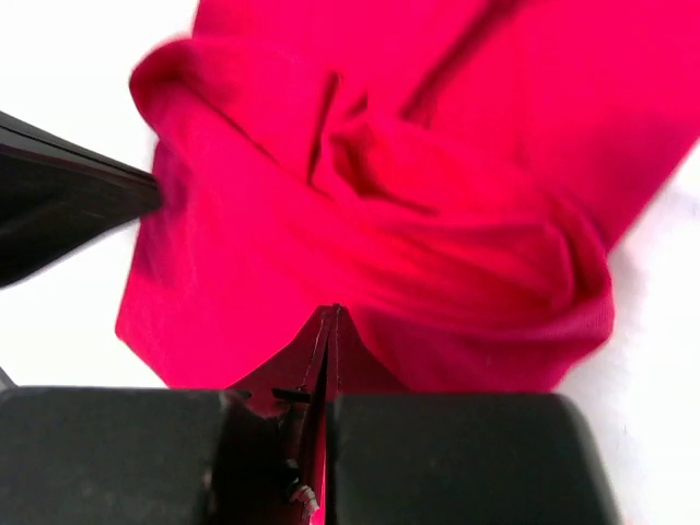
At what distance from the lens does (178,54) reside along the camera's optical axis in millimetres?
188

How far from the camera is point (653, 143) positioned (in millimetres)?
115

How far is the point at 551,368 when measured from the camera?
13.4cm

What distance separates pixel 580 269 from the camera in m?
0.122

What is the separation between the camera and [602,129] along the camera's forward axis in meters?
0.120

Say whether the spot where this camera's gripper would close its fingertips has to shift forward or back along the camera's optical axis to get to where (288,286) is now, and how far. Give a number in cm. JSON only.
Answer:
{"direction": "forward", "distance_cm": 3.3}

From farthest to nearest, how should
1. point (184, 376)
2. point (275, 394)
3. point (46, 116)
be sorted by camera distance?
1. point (46, 116)
2. point (184, 376)
3. point (275, 394)

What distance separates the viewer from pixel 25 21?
29.2 centimetres

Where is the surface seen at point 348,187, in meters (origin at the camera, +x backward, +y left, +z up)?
(-0.145, 0.001, 0.028)

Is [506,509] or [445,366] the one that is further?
[445,366]

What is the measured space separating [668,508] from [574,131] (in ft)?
0.412

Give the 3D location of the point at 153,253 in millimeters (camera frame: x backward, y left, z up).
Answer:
(-240, 111, 9)

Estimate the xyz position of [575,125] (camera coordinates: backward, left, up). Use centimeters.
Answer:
(-12.3, -6.5, 4.2)

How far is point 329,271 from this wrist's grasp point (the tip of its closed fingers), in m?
0.020

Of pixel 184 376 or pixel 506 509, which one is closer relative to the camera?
pixel 506 509

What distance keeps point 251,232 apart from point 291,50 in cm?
7.4

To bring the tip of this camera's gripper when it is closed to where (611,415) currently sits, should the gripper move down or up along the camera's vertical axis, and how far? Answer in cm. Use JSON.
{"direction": "down", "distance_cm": 3.2}

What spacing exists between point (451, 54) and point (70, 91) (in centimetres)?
26.7

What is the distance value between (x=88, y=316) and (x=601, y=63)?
0.372m

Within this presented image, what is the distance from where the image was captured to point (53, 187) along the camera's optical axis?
0.558 ft

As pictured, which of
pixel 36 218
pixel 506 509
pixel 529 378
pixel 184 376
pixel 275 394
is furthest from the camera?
pixel 184 376

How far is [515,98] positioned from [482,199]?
32 mm

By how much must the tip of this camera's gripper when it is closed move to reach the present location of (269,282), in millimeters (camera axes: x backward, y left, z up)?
(-39, 29, 11)

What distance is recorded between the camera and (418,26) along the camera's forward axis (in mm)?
135

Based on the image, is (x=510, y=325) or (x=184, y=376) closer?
(x=510, y=325)

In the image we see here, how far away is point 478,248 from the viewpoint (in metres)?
0.136

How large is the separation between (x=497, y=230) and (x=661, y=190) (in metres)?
0.047
